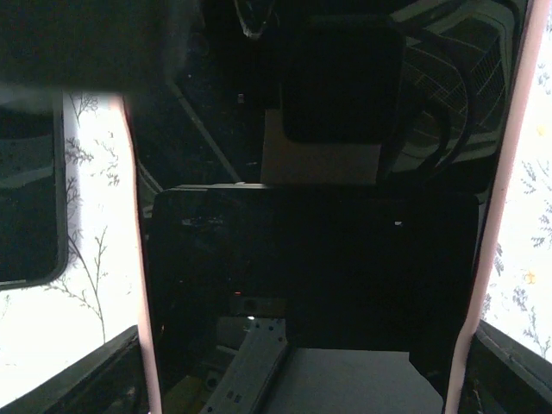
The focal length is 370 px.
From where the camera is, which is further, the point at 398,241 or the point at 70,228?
the point at 70,228

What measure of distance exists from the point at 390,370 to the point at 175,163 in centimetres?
6.7

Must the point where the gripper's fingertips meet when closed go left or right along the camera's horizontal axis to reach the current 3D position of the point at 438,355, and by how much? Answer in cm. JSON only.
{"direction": "right", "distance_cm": 3.0}

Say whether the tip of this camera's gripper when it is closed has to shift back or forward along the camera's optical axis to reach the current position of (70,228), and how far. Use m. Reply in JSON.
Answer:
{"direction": "forward", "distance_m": 0.117}

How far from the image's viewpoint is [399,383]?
8.4 centimetres

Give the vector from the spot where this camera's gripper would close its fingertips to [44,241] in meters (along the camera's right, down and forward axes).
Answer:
(-0.128, -0.016, 0.105)

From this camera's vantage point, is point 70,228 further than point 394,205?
Yes

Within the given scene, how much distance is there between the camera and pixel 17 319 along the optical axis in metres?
0.20

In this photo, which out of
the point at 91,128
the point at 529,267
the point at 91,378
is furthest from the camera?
the point at 529,267

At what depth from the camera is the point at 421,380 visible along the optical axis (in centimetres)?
8.3

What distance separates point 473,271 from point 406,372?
1.12 inches

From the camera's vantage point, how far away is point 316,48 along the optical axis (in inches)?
2.73

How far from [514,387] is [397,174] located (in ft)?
0.14

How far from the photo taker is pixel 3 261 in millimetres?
192

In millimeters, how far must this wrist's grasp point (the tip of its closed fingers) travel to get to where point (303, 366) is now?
7

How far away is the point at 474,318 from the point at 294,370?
0.142 feet

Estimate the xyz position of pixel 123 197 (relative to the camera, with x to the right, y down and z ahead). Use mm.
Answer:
(-89, -5, 223)

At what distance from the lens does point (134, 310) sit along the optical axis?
0.707 feet

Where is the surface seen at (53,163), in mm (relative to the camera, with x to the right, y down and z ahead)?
(-120, -24, 206)

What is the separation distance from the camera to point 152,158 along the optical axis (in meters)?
0.08

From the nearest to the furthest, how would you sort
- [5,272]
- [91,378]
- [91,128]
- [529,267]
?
1. [91,378]
2. [5,272]
3. [91,128]
4. [529,267]

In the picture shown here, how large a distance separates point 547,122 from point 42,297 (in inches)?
17.10

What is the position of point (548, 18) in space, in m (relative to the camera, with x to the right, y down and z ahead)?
(0.279, -0.193, 0.361)

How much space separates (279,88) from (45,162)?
181mm

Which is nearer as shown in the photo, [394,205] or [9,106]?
[394,205]

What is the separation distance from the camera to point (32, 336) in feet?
0.65

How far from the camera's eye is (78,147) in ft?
0.72
